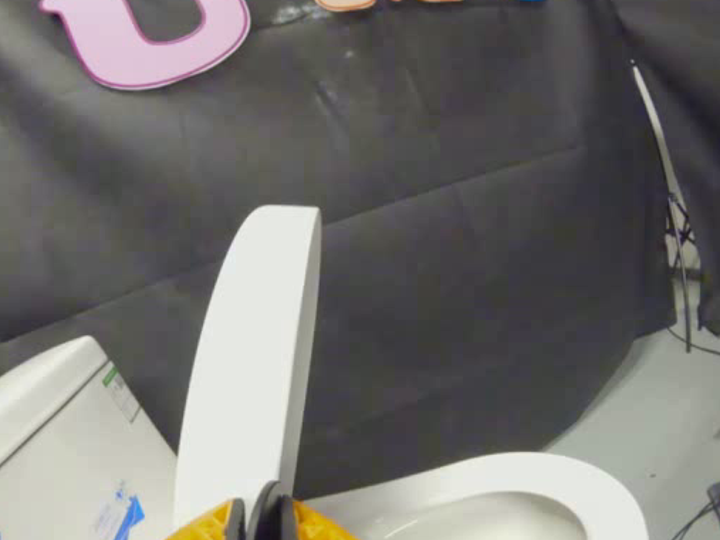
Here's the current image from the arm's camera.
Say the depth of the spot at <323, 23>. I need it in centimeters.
That's 69.3 cm.
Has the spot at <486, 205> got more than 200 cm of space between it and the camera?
no
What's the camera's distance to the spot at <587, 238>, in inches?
Estimated at 35.3 in.
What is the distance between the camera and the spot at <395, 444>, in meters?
0.788 m from the camera.
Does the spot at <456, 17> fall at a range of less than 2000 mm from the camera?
yes
